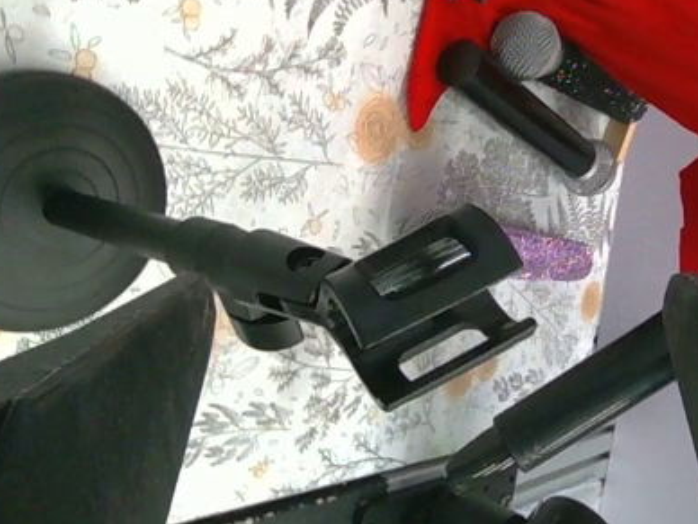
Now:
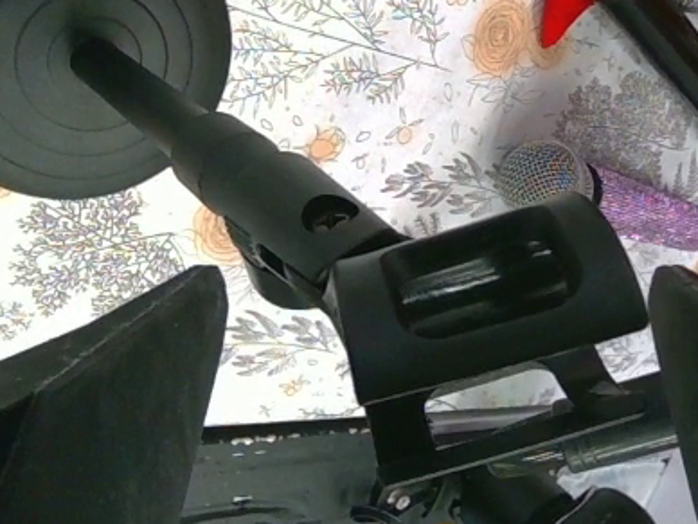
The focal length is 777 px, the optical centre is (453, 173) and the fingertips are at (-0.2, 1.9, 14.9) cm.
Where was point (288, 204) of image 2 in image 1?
[274, 260]
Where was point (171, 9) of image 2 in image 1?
[116, 155]
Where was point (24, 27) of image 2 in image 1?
[3, 190]
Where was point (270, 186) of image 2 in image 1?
[254, 254]
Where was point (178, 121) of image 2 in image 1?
[160, 231]
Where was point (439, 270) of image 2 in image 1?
[393, 269]
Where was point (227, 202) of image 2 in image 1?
[222, 275]
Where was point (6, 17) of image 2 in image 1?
out of view
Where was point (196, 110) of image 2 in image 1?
[174, 221]
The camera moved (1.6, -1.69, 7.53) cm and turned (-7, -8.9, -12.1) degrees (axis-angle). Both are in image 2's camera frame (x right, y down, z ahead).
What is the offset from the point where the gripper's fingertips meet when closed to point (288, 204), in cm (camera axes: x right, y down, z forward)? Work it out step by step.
Match in image 1: (274, 260)
Lens distortion: small
Corrected for the turn = (274, 260) rotated by (7, 8.9, 12.1) degrees = (393, 138)
Disparity in x = 393 - 288 = 105 px
Pixels from centre = 393 - 453 = -60 px
Depth = (focal length · move right - pixels from centre · move ahead) / disparity = (777 · 1.6 - (-60) · 7.53) / 105 = (1243.2 - (-451.8)) / 105 = 1695 / 105 = 16.1 cm
Right of the camera = (x - centre x) · depth / focal length = (288 - 453) · 16.1 / 777 = -3.4 cm
Down from the camera = (y - centre y) · depth / focal length = (204 - 173) · 16.1 / 777 = 0.6 cm
Offset = (right, down, depth) - fingertips = (-3.4, 0.6, 16.1) - (-0.2, 1.9, 14.9) = (-3.2, -1.3, 1.2) cm
Between the fingers? no
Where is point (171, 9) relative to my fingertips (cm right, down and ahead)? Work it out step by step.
Match in image 1: (116, 155)
Lens distortion: small
Corrected for the turn = (116, 155) rotated by (7, 8.9, 12.1) degrees = (267, 8)
Disparity in x = 267 - 171 = 96 px
Pixels from centre = 267 - 453 = -186 px
Depth = (focal length · move right - pixels from centre · move ahead) / disparity = (777 · 1.6 - (-186) · 7.53) / 96 = (1243.2 - (-1400.58)) / 96 = 2643.78 / 96 = 27.5 cm
Right of the camera = (x - centre x) · depth / focal length = (171 - 453) · 27.5 / 777 = -10.0 cm
Down from the camera = (y - centre y) · depth / focal length = (9 - 173) · 27.5 / 777 = -5.8 cm
Offset = (right, down, depth) - fingertips = (-10.0, -5.8, 27.5) - (-0.2, 1.9, 14.9) = (-9.8, -7.7, 12.6) cm
Between the fingers? no
